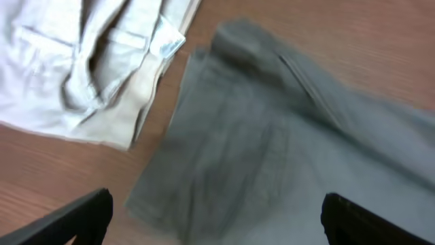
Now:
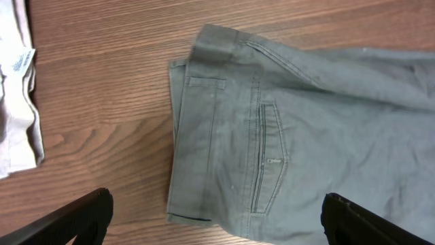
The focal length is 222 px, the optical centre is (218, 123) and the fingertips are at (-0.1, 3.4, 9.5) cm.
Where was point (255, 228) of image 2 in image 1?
out of view
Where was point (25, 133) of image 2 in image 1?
[137, 112]
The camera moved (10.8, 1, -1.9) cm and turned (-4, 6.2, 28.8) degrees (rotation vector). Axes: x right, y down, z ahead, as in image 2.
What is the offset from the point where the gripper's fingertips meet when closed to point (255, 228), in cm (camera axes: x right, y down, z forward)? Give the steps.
In image 1: out of view, so can't triangulate
Depth ≈ 28.1 cm
Right of the camera ≈ 4.8 cm
Down from the camera ≈ 13.5 cm
From the fingertips = (right, down, depth) − fingertips = (4.8, 13.5, 28.1) − (-0.1, 3.4, 9.5) = (4.9, 10.1, 18.6) cm
Between the fingers? no
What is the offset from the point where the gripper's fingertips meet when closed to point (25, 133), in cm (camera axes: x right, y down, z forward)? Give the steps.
In image 1: (137, 112)
Lens distortion: small
Without the rotation = (137, 112) rotated by (4, -6.2, -28.8) degrees = (111, 145)
Parallax in x = 111 − 25 = 86 px
Pixels from centre = 111 − 218 = -107 px
Depth = (focal length × move right − pixels from centre × move ahead) / parallax = (222 × 10.8 − (-107) × (-1.9)) / 86 = (2397.6 − 203.3) / 86 = 2194.3 / 86 = 25.5 cm
Right of the camera ≈ -22.5 cm
Down from the camera ≈ 1.3 cm
From the fingertips = (right, down, depth) − fingertips = (-22.5, 1.3, 25.5) − (-0.1, 3.4, 9.5) = (-22.4, -2.1, 16.0) cm
Between the fingers? no
